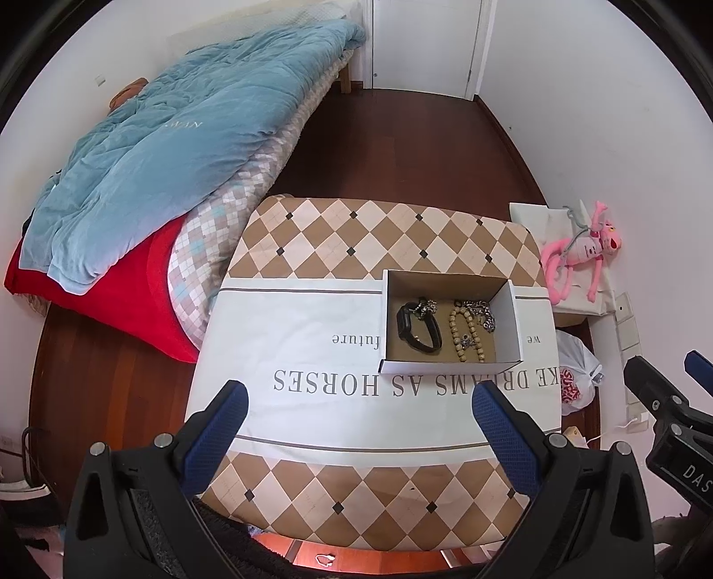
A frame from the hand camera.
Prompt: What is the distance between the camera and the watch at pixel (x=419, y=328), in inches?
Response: It's 15.1 inches away.

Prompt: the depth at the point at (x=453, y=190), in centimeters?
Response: 116.1 centimeters or so.

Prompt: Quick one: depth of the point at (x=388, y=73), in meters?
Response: Its depth is about 1.618 meters.

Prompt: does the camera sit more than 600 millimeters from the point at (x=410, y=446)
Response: No

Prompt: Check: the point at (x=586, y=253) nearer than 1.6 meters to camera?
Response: Yes

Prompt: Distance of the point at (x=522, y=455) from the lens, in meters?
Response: Close to 0.065 meters.

